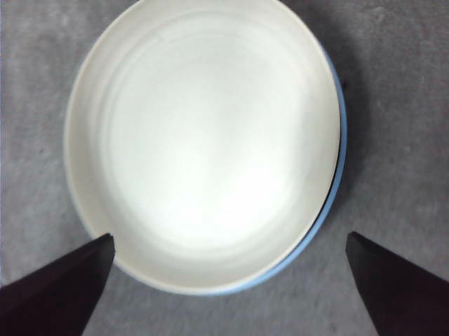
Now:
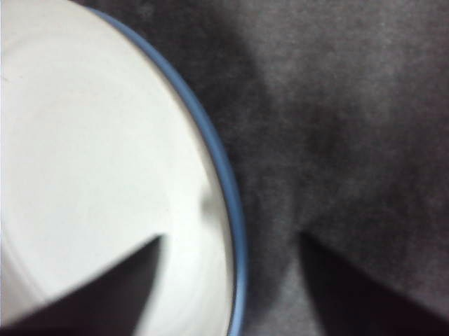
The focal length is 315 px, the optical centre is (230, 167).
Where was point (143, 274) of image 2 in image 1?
on the gripper
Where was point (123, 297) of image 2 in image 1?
on the gripper
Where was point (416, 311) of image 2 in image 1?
on the gripper
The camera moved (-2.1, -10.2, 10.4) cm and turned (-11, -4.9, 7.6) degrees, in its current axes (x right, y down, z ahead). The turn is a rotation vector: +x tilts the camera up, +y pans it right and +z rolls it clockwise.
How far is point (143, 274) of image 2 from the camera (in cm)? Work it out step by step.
Same point in image 1: it moves with the camera, so can't triangulate
Depth by eye: about 9.7 cm
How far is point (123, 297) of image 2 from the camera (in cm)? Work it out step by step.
Same point in image 1: it moves with the camera, so can't triangulate
Depth by eye: about 8.5 cm
